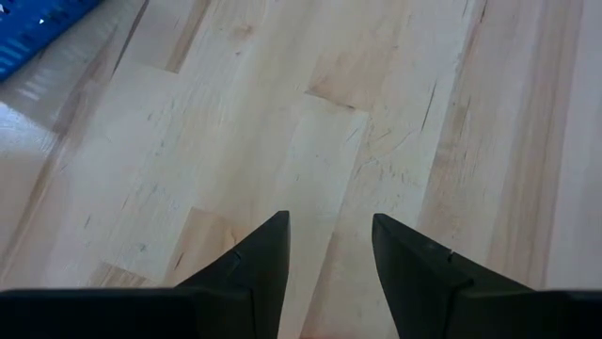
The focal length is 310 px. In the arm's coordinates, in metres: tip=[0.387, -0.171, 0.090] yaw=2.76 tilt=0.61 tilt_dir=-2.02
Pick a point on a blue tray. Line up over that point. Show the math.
Blue tray: pixel (34, 19)
Going straight down, the gripper lands at: (315, 236)
Gap right in the picture: about -0.182 m
Gap up in the picture: about 0.137 m
Picture right, in the arm's axes = (cos(yaw), sin(yaw)) = (cos(2.76), sin(2.76)) = (-0.928, 0.372)
Picture up, in the arm's axes = (-sin(yaw), cos(yaw)) = (-0.372, -0.928)
Move = gap right * picture right + gap up * picture up = -0.182 * (-0.928, 0.372) + 0.137 * (-0.372, -0.928) = (0.118, -0.195) m
New position = tip + move = (0.387, -0.171) + (0.118, -0.195) = (0.505, -0.366) m
Distance to move = sqrt(0.118^2 + (-0.195)^2) = 0.228 m
Lined up already (within 0.02 m)? 0.228 >= 0.02, so no
